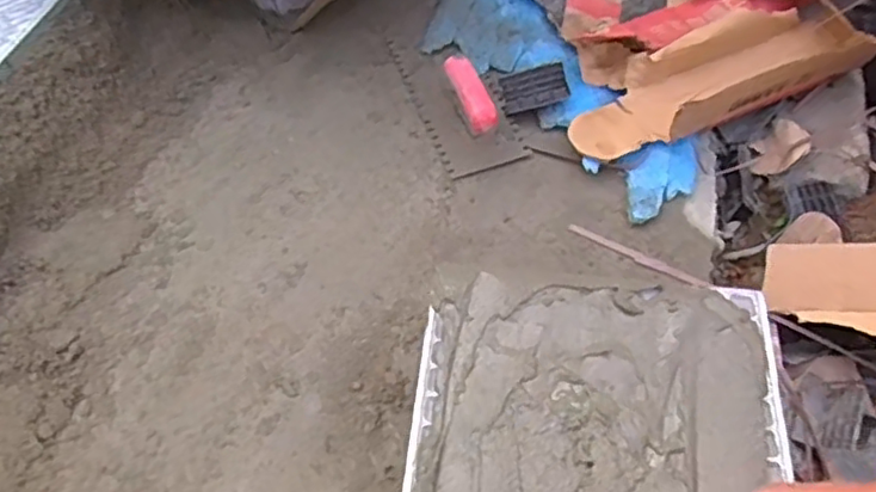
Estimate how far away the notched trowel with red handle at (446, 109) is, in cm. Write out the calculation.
Edges: (394, 39), (465, 177)
Physical size ≈ 20.1 cm
Size in the image = √((465 − 394)² + (177 − 39)²) = 155 px
Focal length ≈ 730 px
Depth = focal length × physical size / size in the image = 730 × 20.1 / 155 = 94.7 cm
